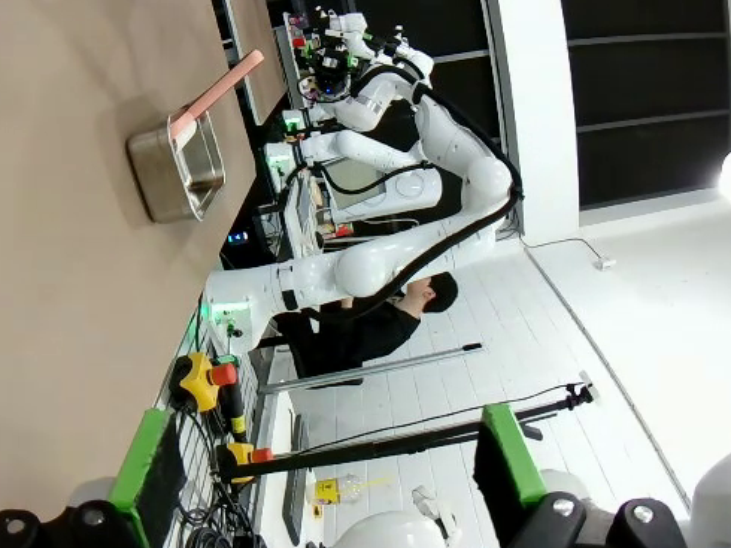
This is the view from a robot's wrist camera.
more remote of the surface at x=658, y=347 and the surface at x=249, y=2	surface at x=658, y=347
estimated depth of the surface at x=51, y=535 (meters)	0.088
the surface at x=528, y=492 distance from lens (meters)	0.108
measured distance the surface at x=51, y=535 to the surface at x=658, y=347 (meters)	4.063
